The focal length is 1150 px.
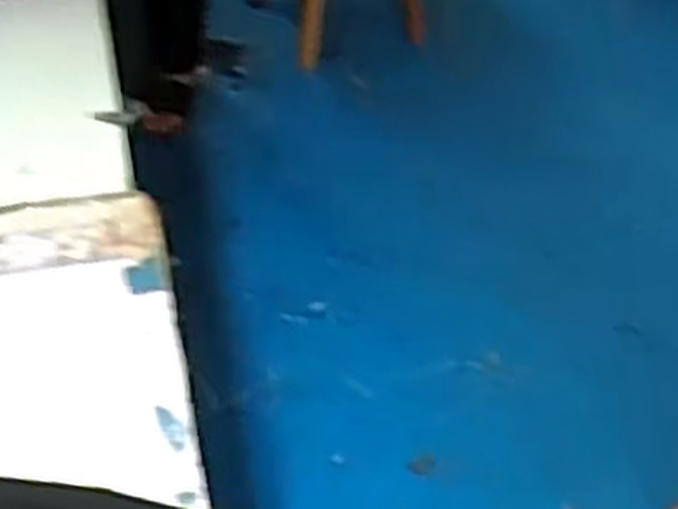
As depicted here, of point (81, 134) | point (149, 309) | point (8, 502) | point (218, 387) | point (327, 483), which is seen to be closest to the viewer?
point (8, 502)

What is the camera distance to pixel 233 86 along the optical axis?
8.891 feet

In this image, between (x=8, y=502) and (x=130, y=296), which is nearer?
(x=8, y=502)

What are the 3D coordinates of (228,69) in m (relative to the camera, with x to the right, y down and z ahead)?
(-0.267, -0.446, 2.774)

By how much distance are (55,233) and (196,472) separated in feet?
0.705

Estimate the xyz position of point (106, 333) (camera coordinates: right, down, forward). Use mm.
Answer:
(-135, 46, 662)

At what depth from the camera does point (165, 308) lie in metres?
0.667

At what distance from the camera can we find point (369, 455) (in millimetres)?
1754

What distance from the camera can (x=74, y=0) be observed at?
975 millimetres

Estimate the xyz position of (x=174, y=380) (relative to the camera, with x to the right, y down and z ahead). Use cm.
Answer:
(-9.0, 6.9, 62.1)

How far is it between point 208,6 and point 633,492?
1.499 metres

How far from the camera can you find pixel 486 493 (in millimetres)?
1837

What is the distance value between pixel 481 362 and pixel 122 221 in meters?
1.311

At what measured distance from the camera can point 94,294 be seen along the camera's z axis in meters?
0.683

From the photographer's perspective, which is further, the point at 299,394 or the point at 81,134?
the point at 299,394

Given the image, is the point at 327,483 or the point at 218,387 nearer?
the point at 327,483

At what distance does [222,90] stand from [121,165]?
1.920 meters

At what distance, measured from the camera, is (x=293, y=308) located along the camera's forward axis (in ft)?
6.675

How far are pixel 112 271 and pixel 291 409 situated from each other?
1063mm

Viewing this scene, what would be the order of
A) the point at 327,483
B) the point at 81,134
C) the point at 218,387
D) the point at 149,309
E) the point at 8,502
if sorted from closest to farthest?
the point at 8,502
the point at 149,309
the point at 81,134
the point at 327,483
the point at 218,387

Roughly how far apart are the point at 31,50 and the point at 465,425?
1.163 m

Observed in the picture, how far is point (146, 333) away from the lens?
0.656 m

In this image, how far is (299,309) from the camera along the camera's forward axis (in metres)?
2.043
